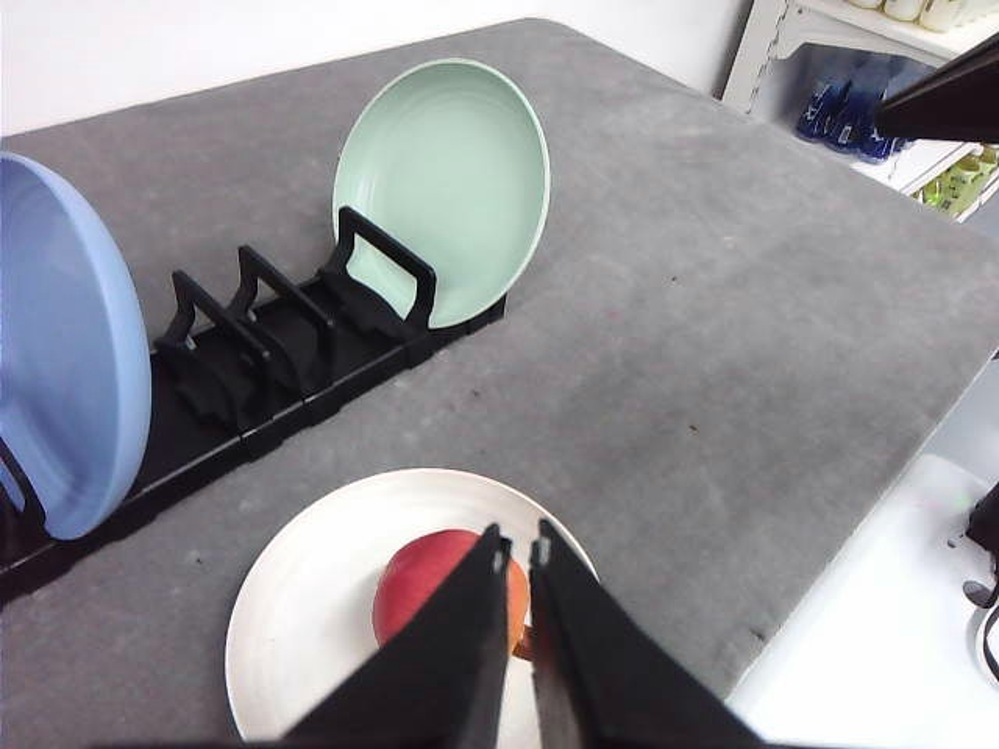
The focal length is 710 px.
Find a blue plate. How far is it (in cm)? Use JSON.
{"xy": [64, 398], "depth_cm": 40.9}
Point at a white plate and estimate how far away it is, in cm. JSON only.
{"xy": [314, 603], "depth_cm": 40.0}
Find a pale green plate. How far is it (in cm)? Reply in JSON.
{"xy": [451, 178], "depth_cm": 56.7}
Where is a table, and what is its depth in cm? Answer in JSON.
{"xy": [734, 344], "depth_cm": 62.0}
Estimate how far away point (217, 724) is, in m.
0.358
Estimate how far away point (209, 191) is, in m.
0.673
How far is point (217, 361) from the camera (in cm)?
50.7
